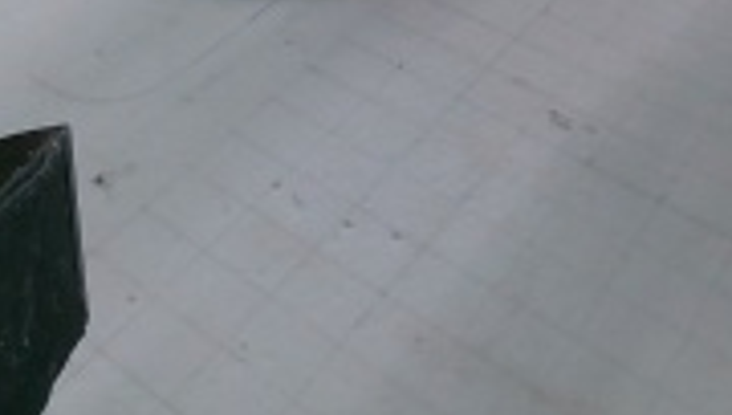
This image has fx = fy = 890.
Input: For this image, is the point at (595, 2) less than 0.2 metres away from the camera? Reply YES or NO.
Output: NO
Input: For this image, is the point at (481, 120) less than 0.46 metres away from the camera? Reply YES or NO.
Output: YES
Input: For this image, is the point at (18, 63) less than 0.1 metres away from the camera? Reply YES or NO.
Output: NO
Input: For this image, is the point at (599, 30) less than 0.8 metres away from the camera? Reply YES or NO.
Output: YES
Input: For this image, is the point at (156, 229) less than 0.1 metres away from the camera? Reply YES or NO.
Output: NO
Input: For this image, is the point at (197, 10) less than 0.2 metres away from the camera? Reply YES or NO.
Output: NO
